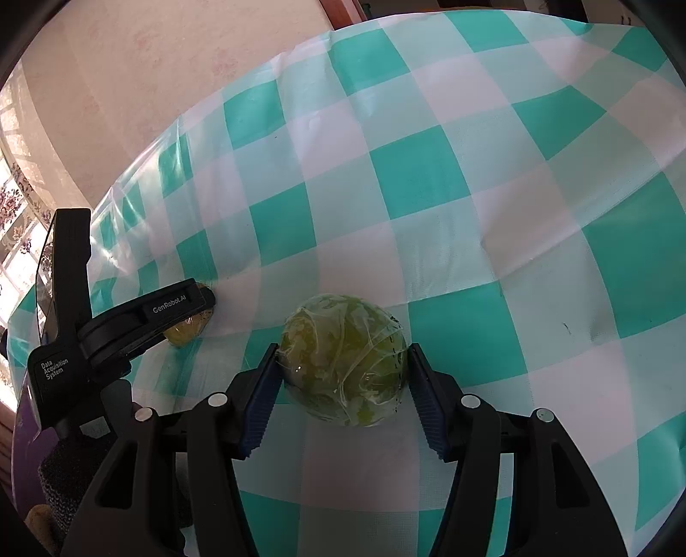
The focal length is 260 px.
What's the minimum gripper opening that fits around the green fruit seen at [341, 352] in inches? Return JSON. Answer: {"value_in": 2.0}
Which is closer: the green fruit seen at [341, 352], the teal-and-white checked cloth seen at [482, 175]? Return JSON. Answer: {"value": "green fruit"}
